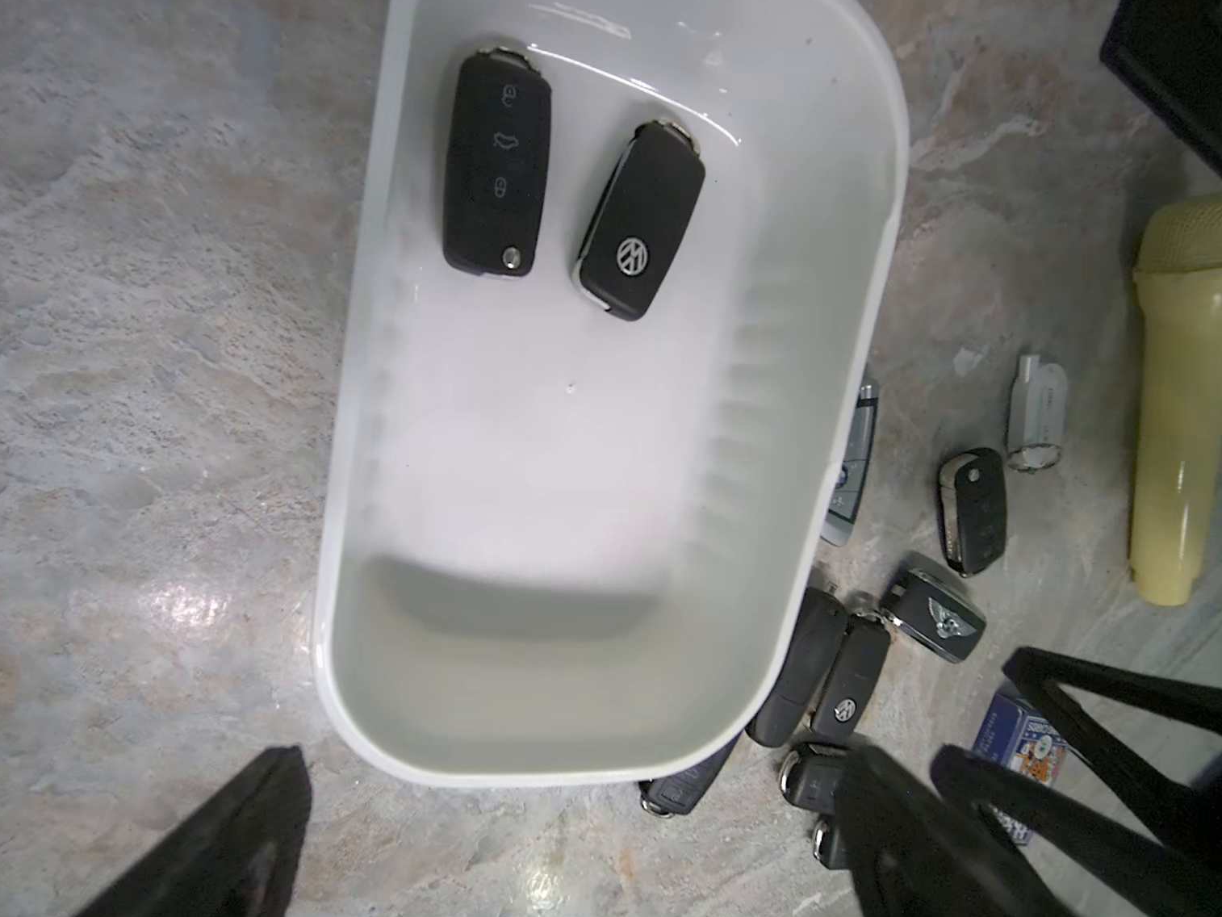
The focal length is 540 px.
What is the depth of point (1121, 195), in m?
0.29
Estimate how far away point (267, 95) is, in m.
0.17
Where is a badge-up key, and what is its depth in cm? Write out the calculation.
Pixel: (642, 220)
Edge pixels: (600, 200), (683, 236)
Size in the image = sqrt((683 - 600)**2 + (236 - 200)**2) = 90 px
Physical size ~ 3.4 cm
Depth = focal length * physical size / size in the image = 540 * 3.4 / 90 = 20.4 cm
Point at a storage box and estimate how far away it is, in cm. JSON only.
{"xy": [885, 248], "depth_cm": 17.9}
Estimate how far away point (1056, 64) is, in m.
0.26
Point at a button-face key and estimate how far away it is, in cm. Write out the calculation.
Pixel: (496, 162)
Edge pixels: (444, 158), (548, 166)
Size in the image = sqrt((548 - 444)**2 + (166 - 158)**2) = 104 px
Physical size ~ 3.5 cm
Depth = focal length * physical size / size in the image = 540 * 3.5 / 104 = 18.2 cm
